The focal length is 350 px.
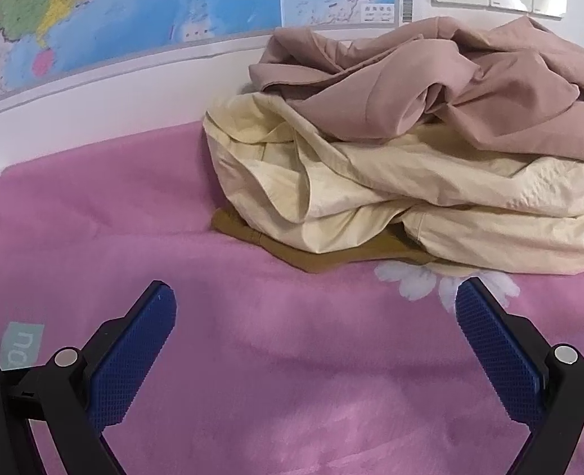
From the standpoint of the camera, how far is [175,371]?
185mm

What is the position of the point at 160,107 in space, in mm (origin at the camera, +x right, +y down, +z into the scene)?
(-138, -128, 319)

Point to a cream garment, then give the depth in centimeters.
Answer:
(428, 192), 18.2 centimeters

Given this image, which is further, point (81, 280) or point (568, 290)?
point (81, 280)

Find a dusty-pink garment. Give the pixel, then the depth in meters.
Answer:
(457, 97), 0.151 meters

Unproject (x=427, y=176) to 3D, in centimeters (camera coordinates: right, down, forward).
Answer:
(7.6, -3.3, 18.0)

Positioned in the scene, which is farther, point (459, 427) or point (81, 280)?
point (81, 280)

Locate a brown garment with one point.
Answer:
[315, 261]

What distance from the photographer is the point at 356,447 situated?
0.464ft

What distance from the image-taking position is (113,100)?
0.306 metres

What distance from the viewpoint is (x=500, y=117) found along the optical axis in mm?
146

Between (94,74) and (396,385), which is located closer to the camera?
(396,385)

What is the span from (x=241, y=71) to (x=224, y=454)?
320 mm

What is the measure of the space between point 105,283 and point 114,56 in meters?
0.221

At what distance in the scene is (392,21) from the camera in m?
0.294

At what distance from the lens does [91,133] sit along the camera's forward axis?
0.320 metres

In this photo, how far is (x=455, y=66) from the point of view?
15.1 centimetres

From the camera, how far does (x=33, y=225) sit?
31.5cm

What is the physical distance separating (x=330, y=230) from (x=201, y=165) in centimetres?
15.4

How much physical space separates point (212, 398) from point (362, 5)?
35.3 centimetres
